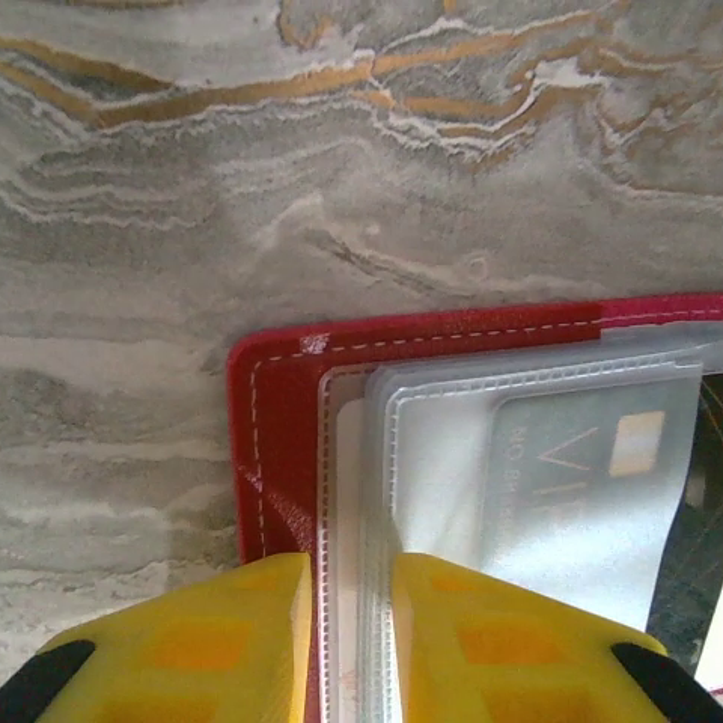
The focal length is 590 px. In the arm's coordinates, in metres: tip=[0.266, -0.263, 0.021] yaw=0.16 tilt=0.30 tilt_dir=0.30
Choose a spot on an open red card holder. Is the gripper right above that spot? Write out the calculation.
Open red card holder: pixel (277, 454)
Going straight down, the gripper lands at: (345, 571)
Offset right in the picture ≈ -0.009 m
Offset up in the picture ≈ 0.023 m
Picture right, in the arm's axes = (cos(yaw), sin(yaw)) = (cos(0.16), sin(0.16)) = (0.987, 0.159)
Picture up, in the arm's axes = (-sin(yaw), cos(yaw)) = (-0.159, 0.987)
Move = offset right · picture right + offset up · picture up = -0.009 · (0.987, 0.159) + 0.023 · (-0.159, 0.987) = (-0.013, 0.021) m
Goal = tip + move = (0.266, -0.263) + (-0.013, 0.021) = (0.253, -0.242) m
Distance to move = √((-0.013)² + 0.021²) = 0.025 m
Lined up (within 0.02 m)? 0.025 ≥ 0.02, so no
